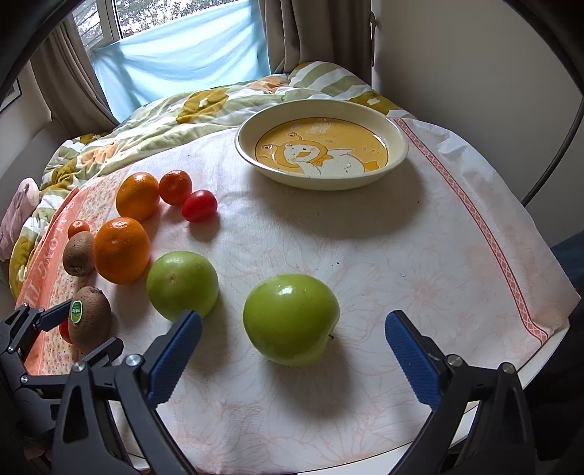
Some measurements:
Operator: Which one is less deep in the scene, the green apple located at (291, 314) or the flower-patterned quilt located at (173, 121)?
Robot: the green apple
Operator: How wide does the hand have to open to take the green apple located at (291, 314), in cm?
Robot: 4.9cm
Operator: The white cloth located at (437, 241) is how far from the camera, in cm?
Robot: 17.4cm
